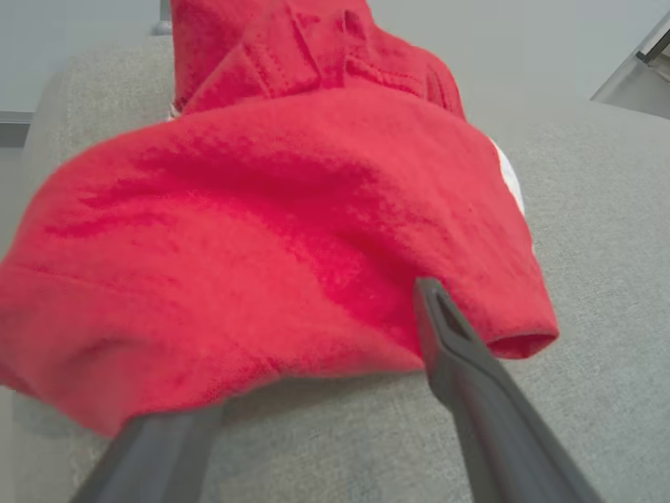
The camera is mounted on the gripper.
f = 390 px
- Which is farther out, pixel (221, 29) or pixel (537, 203)?
- pixel (537, 203)
- Pixel (613, 3) or pixel (326, 81): which one is farther away from the camera?
- pixel (613, 3)
- What is the distance between the camera and pixel (337, 386), in millimetres?
- 152 millimetres
